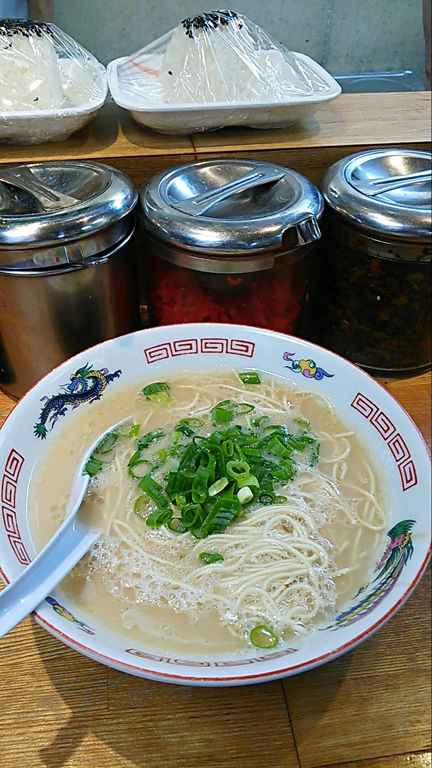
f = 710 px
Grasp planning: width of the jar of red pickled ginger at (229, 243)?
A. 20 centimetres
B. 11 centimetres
B
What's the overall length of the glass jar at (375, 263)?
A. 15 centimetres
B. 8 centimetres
A
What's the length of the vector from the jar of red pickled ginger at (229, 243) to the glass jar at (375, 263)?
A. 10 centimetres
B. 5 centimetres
A
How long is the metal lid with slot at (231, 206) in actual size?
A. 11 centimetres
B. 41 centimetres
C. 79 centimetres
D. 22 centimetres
A
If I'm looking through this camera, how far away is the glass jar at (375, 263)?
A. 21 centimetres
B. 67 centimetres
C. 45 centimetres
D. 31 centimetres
C
